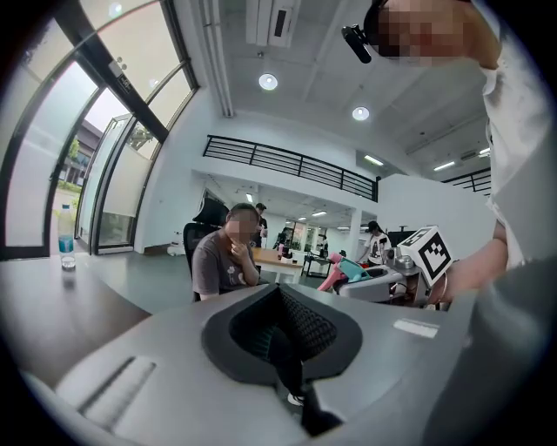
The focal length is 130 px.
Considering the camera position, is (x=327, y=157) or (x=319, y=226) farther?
(x=319, y=226)

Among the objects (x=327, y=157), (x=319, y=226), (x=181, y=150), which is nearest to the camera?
(x=181, y=150)

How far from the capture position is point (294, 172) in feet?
12.780

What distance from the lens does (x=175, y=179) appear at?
2671mm

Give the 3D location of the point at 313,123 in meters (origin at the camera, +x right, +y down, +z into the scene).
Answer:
(1.253, -3.434, 3.920)

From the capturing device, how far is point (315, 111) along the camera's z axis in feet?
11.862

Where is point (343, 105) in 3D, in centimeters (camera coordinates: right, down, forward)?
(219.9, -388.4, 331.8)

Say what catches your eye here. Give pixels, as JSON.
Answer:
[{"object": "bottle", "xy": [66, 242]}]

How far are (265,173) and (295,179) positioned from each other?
2.998 ft

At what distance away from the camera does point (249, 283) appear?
29.59 inches

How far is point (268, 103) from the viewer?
11.523 ft

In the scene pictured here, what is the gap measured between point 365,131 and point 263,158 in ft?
12.753

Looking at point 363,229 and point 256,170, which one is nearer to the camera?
point 256,170

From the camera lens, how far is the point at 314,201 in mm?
4590

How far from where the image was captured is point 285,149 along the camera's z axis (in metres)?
3.855

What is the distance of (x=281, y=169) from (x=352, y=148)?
311.0 centimetres

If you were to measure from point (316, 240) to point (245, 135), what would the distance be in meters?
5.043

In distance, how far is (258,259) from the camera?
55.82 inches
